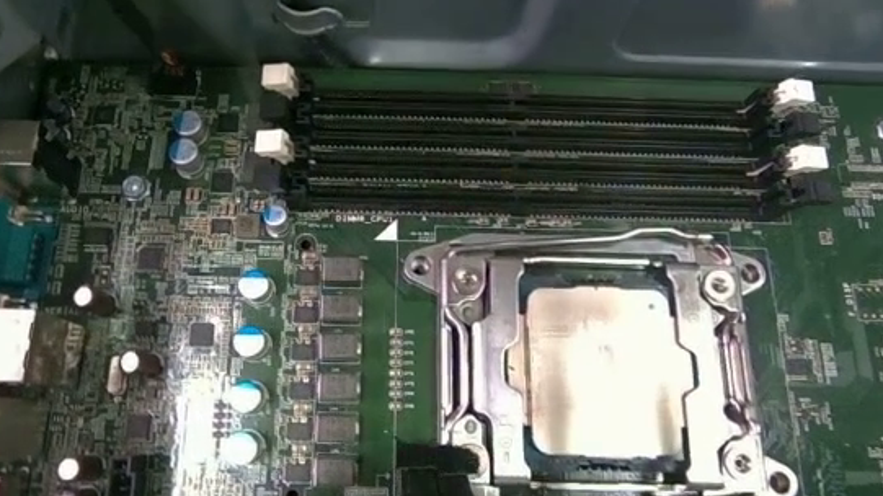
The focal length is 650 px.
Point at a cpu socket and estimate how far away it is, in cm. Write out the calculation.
Position in the image: (594, 369)
Edges: (439, 385), (750, 373)
Apparent size = √((750 - 439)² + (385 - 373)²) = 311 px
Physical size ≈ 8.4 cm
Distance from the camera = focal length × physical size / apparent size = 650 × 8.4 / 311 = 17.6 cm
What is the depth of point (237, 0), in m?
0.174
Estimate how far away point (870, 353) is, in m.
0.180
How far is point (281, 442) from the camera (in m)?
0.169
